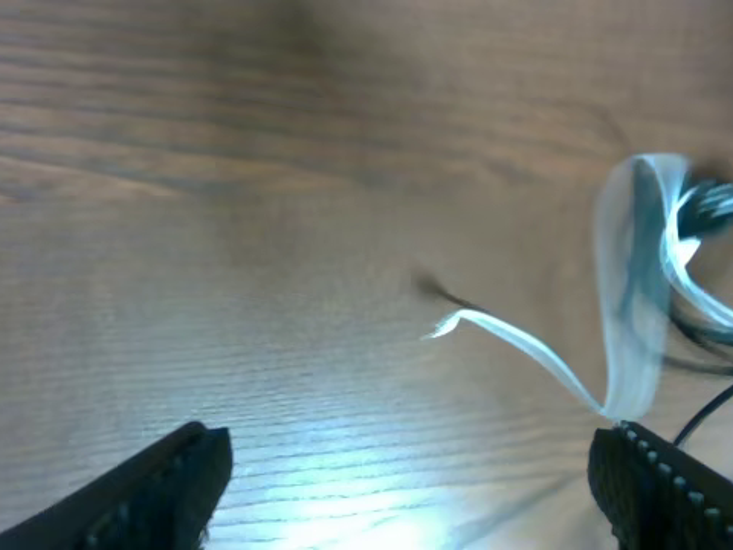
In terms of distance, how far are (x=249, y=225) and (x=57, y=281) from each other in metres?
0.092

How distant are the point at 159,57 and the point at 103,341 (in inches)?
5.65

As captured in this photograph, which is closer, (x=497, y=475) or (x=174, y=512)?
(x=174, y=512)

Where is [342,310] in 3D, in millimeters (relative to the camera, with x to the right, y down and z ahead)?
(-12, 19, 272)

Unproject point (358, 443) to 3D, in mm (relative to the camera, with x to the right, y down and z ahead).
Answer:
(-4, 92, 271)

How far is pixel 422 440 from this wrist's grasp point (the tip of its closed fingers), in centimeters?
19.4

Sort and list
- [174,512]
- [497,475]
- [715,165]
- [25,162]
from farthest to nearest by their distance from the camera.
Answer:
[715,165]
[497,475]
[25,162]
[174,512]

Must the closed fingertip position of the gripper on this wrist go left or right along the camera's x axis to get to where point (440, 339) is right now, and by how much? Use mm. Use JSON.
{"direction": "right", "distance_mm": 34}

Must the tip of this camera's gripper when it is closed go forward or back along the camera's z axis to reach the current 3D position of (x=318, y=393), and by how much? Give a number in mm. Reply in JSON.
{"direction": "forward", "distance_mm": 173}

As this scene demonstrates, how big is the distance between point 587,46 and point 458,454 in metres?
0.265

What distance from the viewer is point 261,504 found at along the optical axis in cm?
26.2

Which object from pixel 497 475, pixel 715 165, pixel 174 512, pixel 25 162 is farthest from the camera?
pixel 715 165

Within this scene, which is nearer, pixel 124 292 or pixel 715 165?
pixel 124 292

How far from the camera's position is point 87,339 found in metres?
0.250

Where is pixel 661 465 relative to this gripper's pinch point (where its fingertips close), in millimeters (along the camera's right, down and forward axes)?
(38, -4, -22)

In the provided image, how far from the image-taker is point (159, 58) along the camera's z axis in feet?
0.848

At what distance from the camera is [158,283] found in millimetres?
256

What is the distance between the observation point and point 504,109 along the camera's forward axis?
0.956ft

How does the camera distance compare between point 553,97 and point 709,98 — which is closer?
point 553,97

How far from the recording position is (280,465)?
264 millimetres

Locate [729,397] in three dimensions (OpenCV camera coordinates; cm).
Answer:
(24.9, 8.5, 31.6)

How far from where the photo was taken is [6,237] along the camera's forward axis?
245 mm

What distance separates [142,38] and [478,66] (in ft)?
0.592

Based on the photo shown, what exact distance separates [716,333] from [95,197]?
15.08 inches

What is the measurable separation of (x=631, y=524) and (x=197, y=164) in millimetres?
243

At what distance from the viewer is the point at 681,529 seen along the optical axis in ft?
0.224

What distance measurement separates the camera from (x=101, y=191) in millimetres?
253
